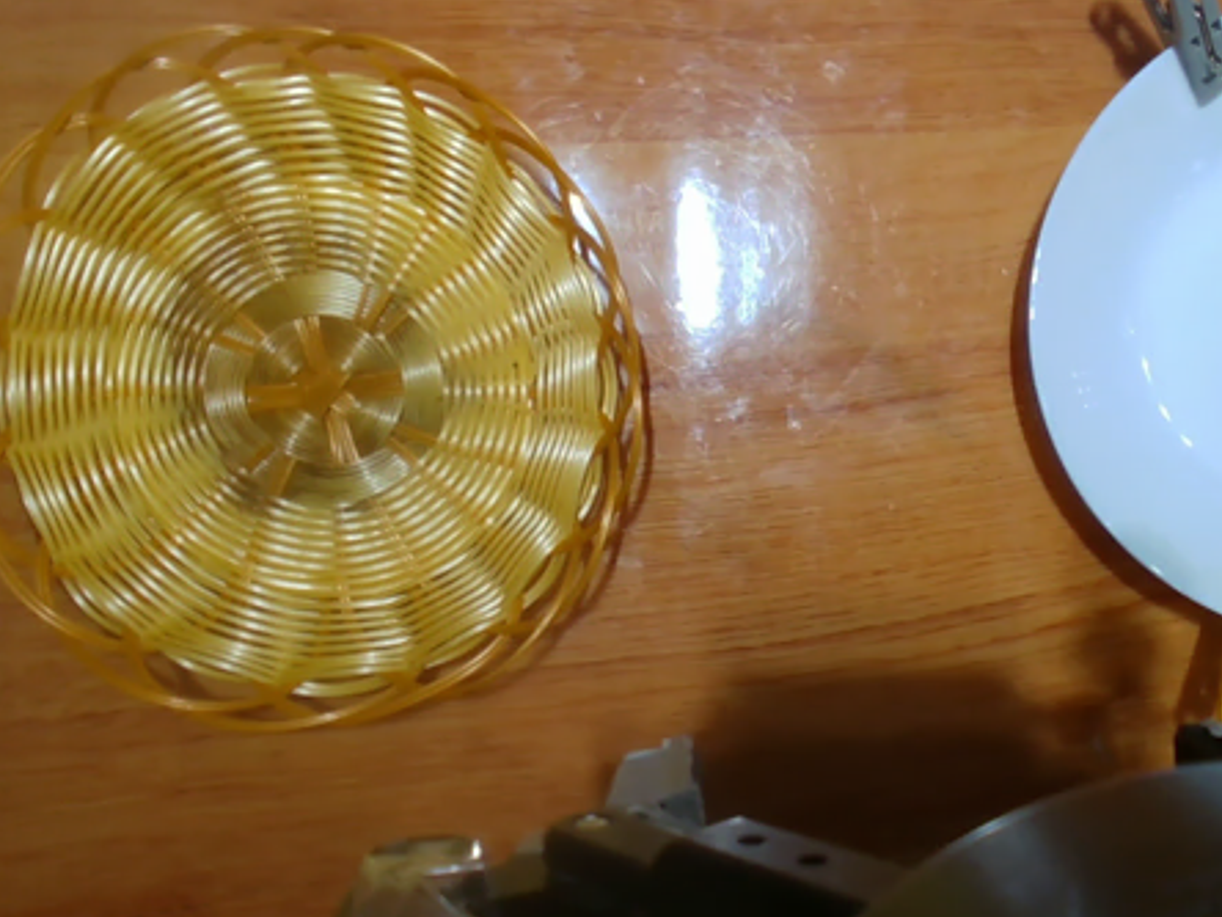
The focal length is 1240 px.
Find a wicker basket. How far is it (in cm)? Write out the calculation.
Pixel: (293, 337)
Opposite edges: (282, 31), (305, 725)
Apparent span = √((305 − 282)² + (725 − 31)²) = 694 px
Actual span ≈ 22.4 cm
Distance from the camera = focal length × actual span ÷ apparent span = 1240 × 22.4 ÷ 694 = 40.0 cm
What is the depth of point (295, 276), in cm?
41.3
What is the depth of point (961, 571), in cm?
42.6
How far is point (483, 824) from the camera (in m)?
0.430
